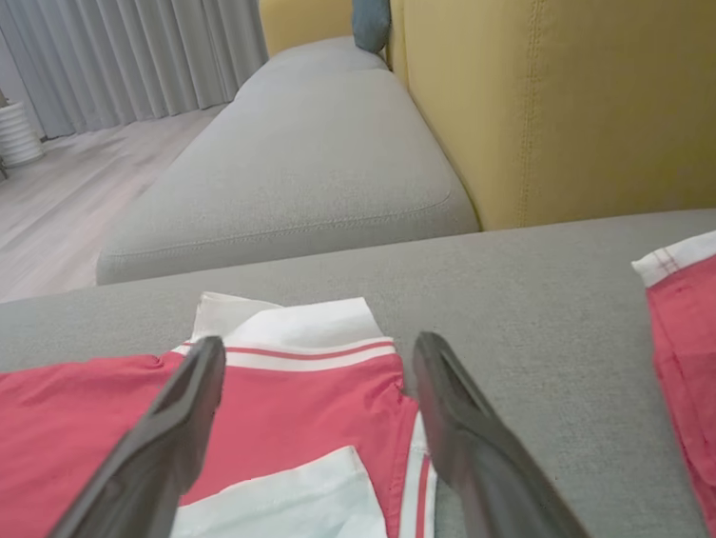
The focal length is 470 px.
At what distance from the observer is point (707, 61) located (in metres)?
0.483

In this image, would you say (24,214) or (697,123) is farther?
(24,214)

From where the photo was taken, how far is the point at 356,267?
0.422 metres

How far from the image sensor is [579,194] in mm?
552

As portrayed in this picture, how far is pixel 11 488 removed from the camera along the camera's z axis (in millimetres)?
241

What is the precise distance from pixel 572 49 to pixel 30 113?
4.252 metres

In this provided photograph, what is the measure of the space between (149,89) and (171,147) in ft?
3.875

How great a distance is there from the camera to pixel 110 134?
3.365m

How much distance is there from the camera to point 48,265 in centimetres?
148.0

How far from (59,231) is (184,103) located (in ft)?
7.238

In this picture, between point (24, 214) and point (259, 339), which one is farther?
point (24, 214)

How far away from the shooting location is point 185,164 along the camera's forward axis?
894mm

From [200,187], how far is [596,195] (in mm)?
546

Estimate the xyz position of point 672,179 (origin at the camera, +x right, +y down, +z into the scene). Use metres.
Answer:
(0.338, -0.095, 0.542)

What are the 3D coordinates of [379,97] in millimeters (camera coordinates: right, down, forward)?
(48, -398, 1143)

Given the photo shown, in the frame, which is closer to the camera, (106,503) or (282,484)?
(106,503)

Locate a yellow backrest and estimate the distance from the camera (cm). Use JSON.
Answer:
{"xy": [607, 75], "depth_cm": 49.1}

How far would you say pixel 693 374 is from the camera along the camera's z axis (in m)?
0.212
